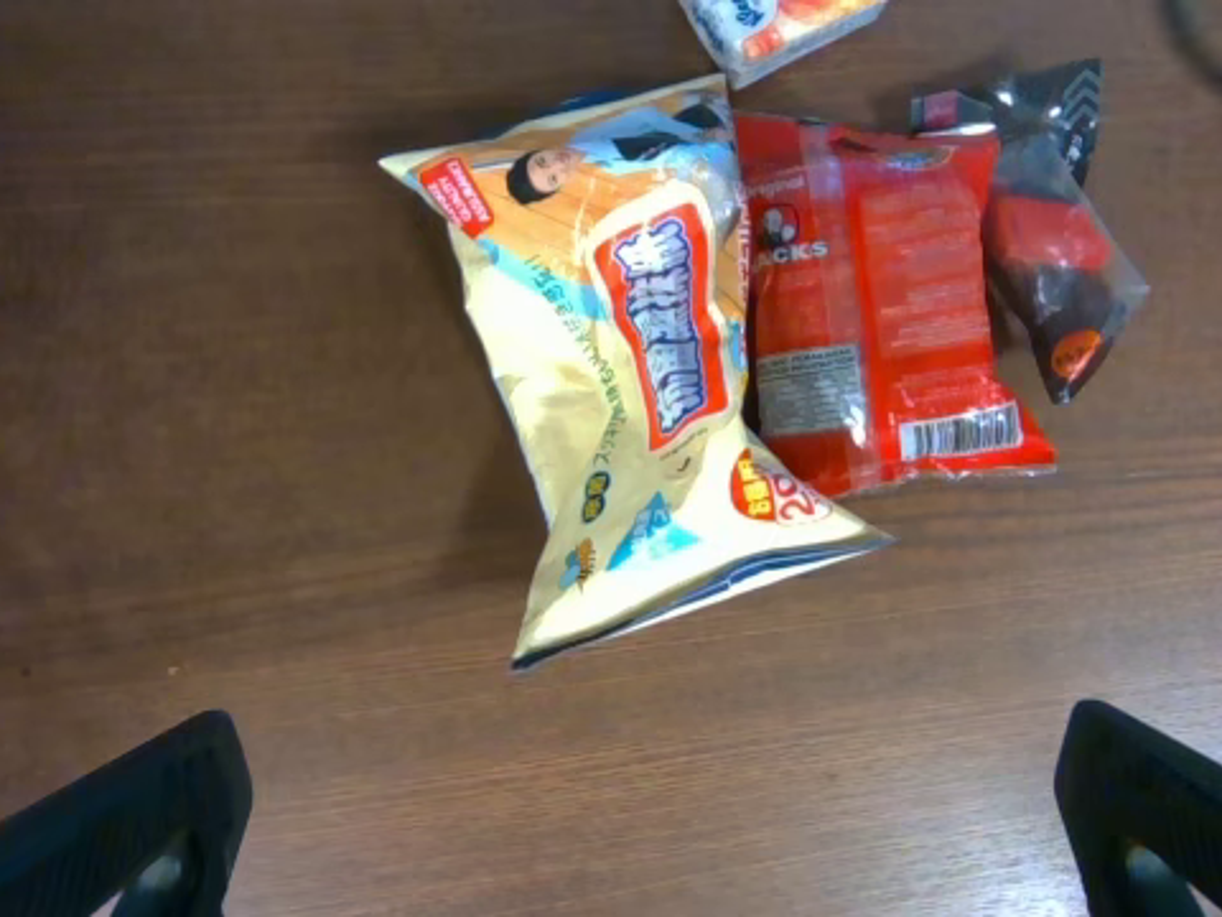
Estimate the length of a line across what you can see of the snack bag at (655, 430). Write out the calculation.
Physical span ≈ 18.2 cm
Opposite edges: (571, 111), (701, 604)
Apparent span = √((701 - 571)² + (604 - 111)²) = 510 px
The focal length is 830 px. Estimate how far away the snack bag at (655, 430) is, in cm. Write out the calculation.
Distance from the camera = focal length · physical span / apparent span = 830 · 18.2 / 510 = 29.6 cm
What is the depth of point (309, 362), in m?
0.321
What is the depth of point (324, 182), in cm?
32.8
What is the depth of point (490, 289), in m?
0.299
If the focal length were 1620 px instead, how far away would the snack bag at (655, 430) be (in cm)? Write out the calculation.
Distance from the camera = focal length · physical span / apparent span = 1620 · 18.2 / 510 = 57.8 cm
